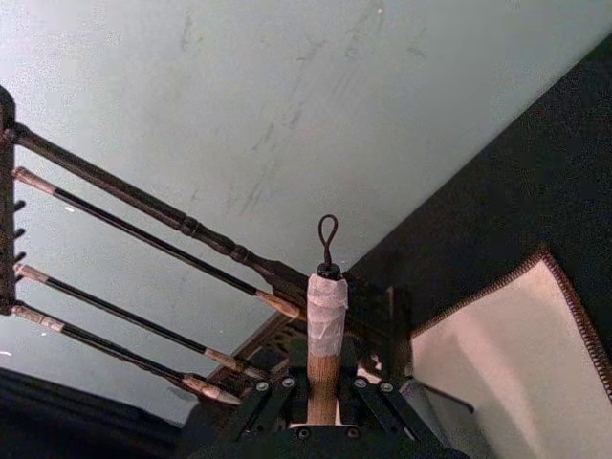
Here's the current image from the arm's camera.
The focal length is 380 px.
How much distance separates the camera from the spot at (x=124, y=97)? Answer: about 38.5 centimeters
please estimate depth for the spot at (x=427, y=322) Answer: about 30.6 centimeters
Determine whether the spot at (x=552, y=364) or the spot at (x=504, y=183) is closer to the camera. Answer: the spot at (x=552, y=364)
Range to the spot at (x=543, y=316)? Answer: about 21.8 centimeters
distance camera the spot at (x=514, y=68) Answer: about 31.3 centimeters
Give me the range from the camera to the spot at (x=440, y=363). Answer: about 27.3 centimeters
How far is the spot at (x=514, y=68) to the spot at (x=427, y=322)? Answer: about 22.5 centimeters
